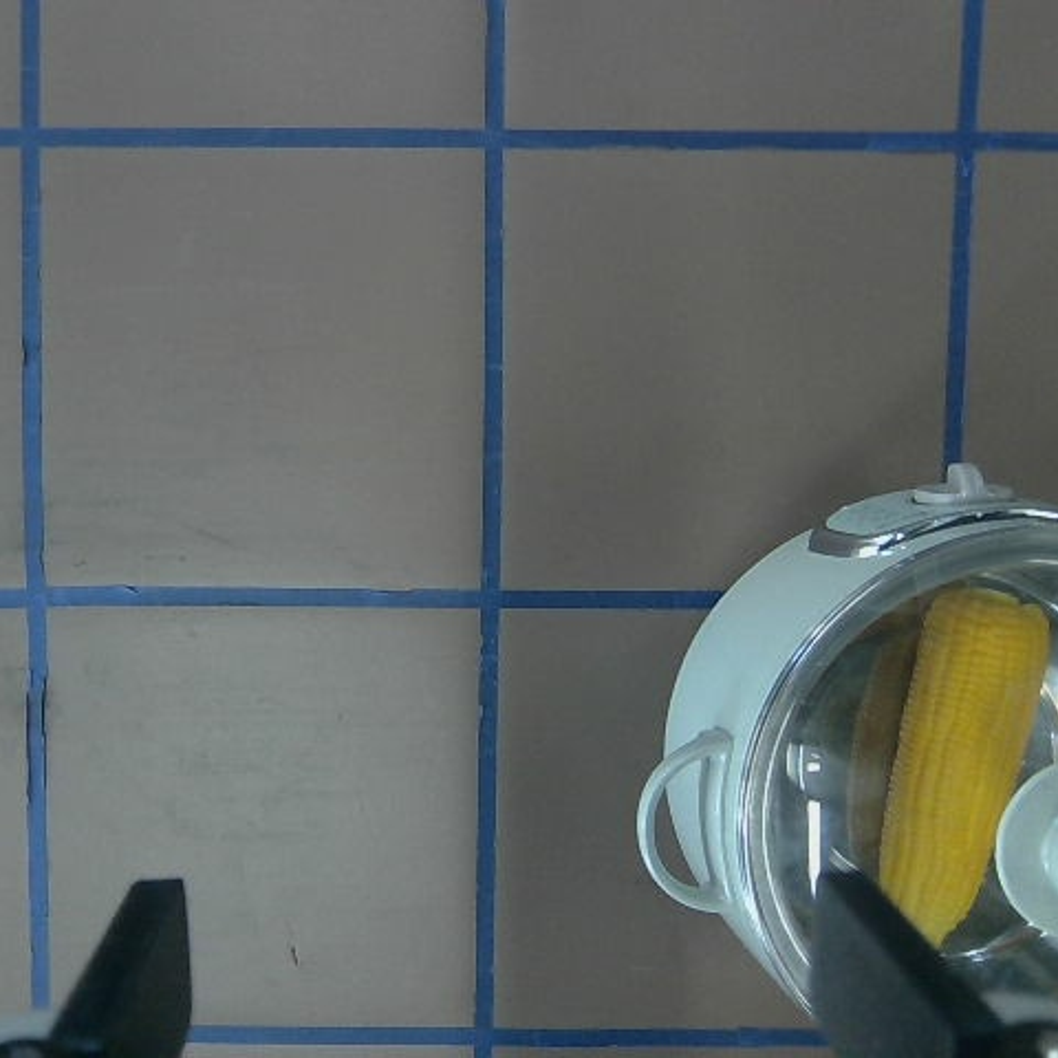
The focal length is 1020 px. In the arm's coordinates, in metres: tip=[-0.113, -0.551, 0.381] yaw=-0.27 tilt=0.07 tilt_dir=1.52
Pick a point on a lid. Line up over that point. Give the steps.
Lid: at (946, 699)
Going straight down, the gripper lands at: (446, 611)
Offset right in the image ~ 0.220 m
Offset up in the image ~ -0.029 m
Image right, in the arm's axes = (cos(yaw), sin(yaw)) = (cos(-0.27), sin(-0.27)) = (0.964, -0.267)
Image up, in the arm's axes = (-sin(yaw), cos(yaw)) = (0.267, 0.964)
Move = offset right * image right + offset up * image up = 0.220 * (0.964, -0.267) + (-0.029) * (0.267, 0.964) = (0.204, -0.087) m
Target = tip + move = (-0.113, -0.551) + (0.204, -0.087) = (0.091, -0.638) m
Length of the move = sqrt(0.204**2 + (-0.087)**2) = 0.222 m
Lined up before moving (within 0.02 m)? 0.222 >= 0.02, so no
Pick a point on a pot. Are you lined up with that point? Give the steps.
Pot: at (765, 781)
Going straight down, the gripper lands at: (446, 611)
Offset right in the image ~ 0.126 m
Offset up in the image ~ -0.053 m
Image right, in the arm's axes = (cos(yaw), sin(yaw)) = (cos(-0.27), sin(-0.27)) = (0.964, -0.267)
Image up, in the arm's axes = (-sin(yaw), cos(yaw)) = (0.267, 0.964)
Move = offset right * image right + offset up * image up = 0.126 * (0.964, -0.267) + (-0.053) * (0.267, 0.964) = (0.107, -0.085) m
Target = tip + move = (-0.113, -0.551) + (0.107, -0.085) = (-0.006, -0.636) m
Length of the move = sqrt(0.107**2 + (-0.085)**2) = 0.137 m
Lined up (within 0.02 m)? 0.137 >= 0.02, so no
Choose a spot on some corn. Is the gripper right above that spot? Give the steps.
Corn: at (986, 640)
Going straight down, the gripper lands at: (446, 611)
Offset right in the image ~ 0.233 m
Offset up in the image ~ -0.002 m
Image right, in the arm's axes = (cos(yaw), sin(yaw)) = (cos(-0.27), sin(-0.27)) = (0.964, -0.267)
Image up, in the arm's axes = (-sin(yaw), cos(yaw)) = (0.267, 0.964)
Move = offset right * image right + offset up * image up = 0.233 * (0.964, -0.267) + (-0.002) * (0.267, 0.964) = (0.224, -0.064) m
Target = tip + move = (-0.113, -0.551) + (0.224, -0.064) = (0.111, -0.615) m
Length of the move = sqrt(0.224**2 + (-0.064)**2) = 0.233 m
Lined up (within 0.02 m)? 0.233 >= 0.02, so no
